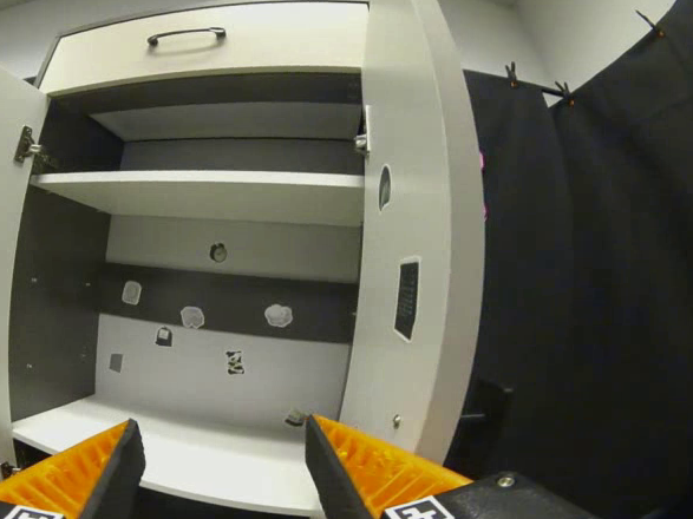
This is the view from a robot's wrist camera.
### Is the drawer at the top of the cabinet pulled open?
No, it's closed.

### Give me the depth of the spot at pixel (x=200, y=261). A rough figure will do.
About 65 cm

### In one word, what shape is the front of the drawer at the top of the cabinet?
Rectangular

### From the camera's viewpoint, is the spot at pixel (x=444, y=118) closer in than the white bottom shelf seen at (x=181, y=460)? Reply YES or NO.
YES

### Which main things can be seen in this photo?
An open white cabinet with a drawer and shelves, small stickers or patches on its back panel and door, black curtains held by clips, and orange-and-black gripper fingers.

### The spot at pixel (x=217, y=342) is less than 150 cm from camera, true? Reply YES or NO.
YES

